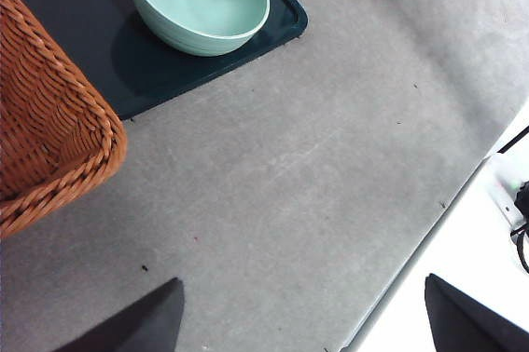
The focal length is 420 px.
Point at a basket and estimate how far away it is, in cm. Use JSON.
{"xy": [62, 138], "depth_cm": 29.2}
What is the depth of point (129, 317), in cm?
9.7
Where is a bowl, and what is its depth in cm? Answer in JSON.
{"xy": [203, 12], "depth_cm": 42.1}
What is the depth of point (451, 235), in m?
0.46
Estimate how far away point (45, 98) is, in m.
0.28
